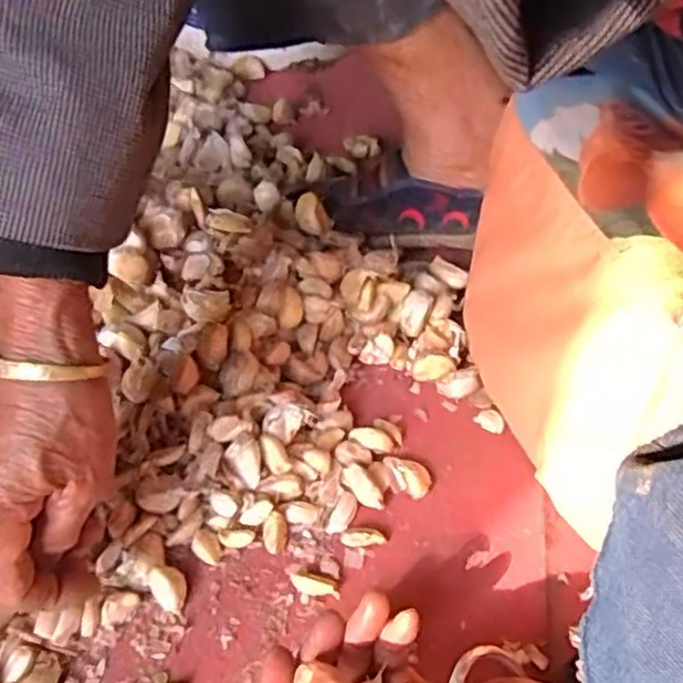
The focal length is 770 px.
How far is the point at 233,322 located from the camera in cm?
47.9

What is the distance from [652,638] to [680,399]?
0.186 metres

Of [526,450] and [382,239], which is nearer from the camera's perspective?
[526,450]

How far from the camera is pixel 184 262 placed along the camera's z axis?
50.8 cm

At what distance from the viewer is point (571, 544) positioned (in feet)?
1.326

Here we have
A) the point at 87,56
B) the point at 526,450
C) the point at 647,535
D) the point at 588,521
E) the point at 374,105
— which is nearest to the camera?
the point at 647,535

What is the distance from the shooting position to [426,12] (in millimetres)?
466

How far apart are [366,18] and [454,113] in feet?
0.282

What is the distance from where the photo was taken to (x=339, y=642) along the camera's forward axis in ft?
1.064

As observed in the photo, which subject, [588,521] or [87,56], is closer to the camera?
[87,56]

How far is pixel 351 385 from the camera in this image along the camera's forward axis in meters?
0.498

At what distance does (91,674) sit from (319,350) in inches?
9.41

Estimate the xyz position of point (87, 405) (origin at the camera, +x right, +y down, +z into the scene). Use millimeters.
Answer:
(-105, 27, 322)

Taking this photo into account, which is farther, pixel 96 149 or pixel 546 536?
pixel 546 536

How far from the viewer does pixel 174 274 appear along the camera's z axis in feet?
1.649

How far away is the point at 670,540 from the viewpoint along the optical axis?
0.461 ft

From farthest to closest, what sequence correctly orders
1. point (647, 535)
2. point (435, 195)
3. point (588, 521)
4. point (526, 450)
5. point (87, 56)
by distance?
point (435, 195) > point (526, 450) > point (588, 521) > point (87, 56) > point (647, 535)

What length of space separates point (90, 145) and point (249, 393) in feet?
0.600

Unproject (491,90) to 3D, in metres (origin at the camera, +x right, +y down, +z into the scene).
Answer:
(0.096, -0.158, 0.504)

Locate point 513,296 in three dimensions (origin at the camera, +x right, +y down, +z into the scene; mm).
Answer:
(97, -24, 433)

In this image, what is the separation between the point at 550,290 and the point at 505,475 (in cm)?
11.6

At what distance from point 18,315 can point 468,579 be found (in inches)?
9.98

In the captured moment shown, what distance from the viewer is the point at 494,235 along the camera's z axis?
0.454 metres
